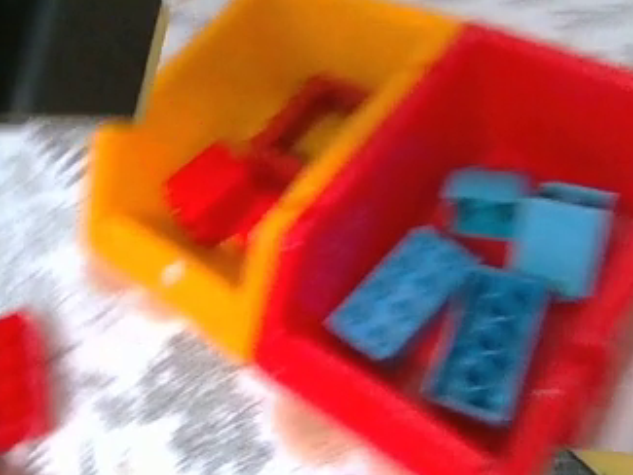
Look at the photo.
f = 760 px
Of point 55,14 and point 374,115, nearest the camera position is point 55,14.
Seen from the camera, point 322,100 lies at a depth of 0.416 metres.
From the look of it, point 22,318 is 0.376 metres from the camera.
The extra depth of point 374,158 over point 536,470 is 0.056 metres.
The Euclidean distance from point 374,115 to point 536,470 measures 0.153 metres.
